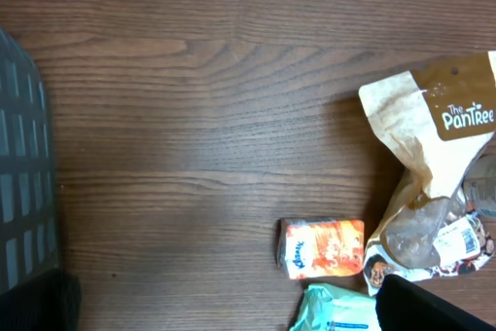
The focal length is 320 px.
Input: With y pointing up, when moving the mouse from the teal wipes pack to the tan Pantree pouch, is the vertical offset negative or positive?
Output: positive
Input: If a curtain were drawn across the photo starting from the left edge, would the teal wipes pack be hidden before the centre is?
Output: no
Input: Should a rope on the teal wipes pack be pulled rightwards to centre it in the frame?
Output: no
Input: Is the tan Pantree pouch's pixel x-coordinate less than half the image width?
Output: no
